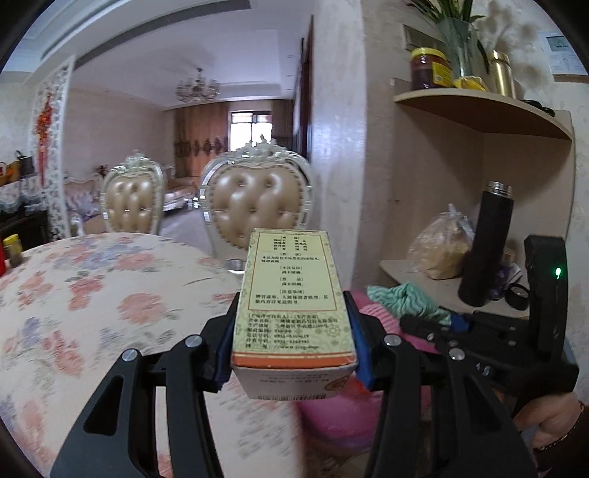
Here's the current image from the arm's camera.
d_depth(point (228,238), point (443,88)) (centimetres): 78.3
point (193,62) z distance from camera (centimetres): 247.5
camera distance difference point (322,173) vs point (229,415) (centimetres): 77.9
